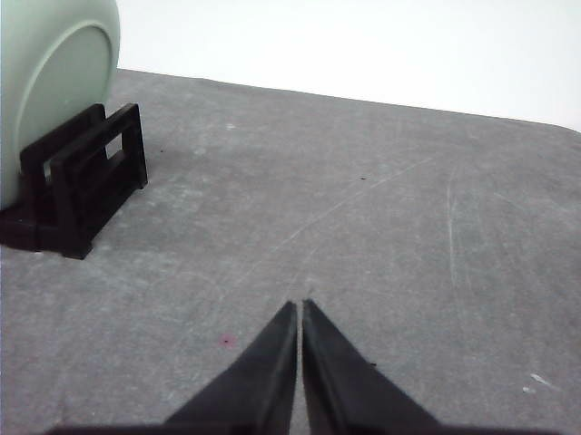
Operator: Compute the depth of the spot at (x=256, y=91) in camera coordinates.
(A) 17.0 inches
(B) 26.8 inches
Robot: B
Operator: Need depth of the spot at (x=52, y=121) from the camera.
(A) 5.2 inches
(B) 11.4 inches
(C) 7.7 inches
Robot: B
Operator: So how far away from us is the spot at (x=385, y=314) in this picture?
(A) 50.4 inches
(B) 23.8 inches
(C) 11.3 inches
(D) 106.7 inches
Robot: C
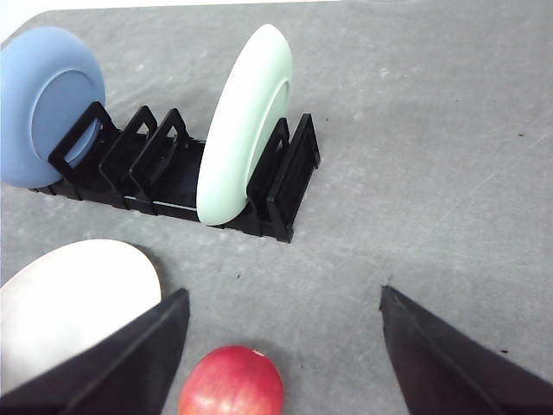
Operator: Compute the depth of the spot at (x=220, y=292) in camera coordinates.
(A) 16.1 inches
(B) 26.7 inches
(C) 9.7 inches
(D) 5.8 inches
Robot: A
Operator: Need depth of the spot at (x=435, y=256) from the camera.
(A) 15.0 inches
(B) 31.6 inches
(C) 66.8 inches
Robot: A
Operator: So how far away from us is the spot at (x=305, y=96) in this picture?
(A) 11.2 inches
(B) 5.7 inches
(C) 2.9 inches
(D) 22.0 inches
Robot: D
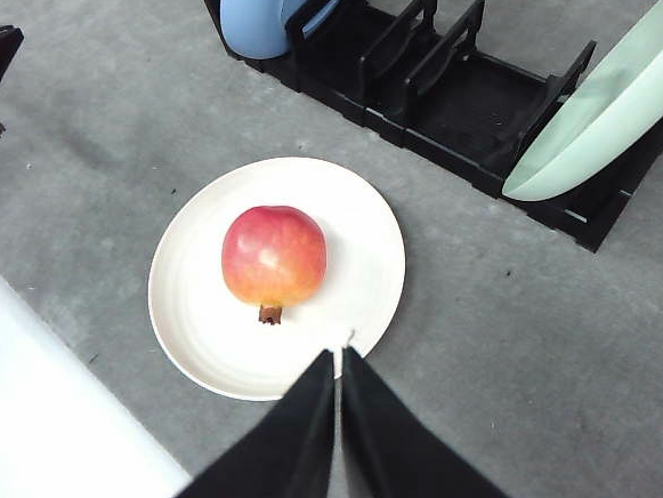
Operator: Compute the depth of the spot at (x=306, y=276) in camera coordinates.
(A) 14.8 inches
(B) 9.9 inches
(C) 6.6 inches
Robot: A
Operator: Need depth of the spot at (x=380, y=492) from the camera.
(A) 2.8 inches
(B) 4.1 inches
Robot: A
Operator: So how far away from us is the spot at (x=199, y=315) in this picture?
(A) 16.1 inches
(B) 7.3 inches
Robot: A
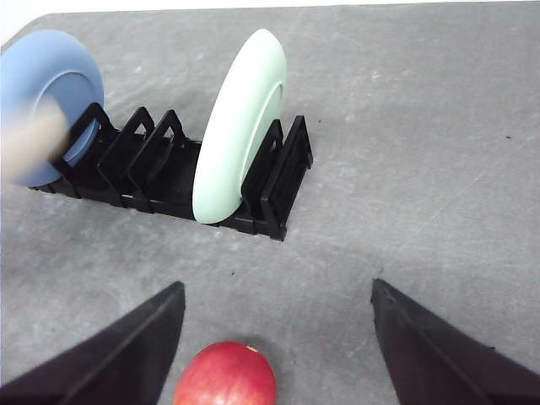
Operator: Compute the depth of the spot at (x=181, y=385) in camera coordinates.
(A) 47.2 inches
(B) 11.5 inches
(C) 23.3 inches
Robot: B
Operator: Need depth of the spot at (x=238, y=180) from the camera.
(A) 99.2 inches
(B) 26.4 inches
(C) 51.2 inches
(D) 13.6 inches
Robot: D
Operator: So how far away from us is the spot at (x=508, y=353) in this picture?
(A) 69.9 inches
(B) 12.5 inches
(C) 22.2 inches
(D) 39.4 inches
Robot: B
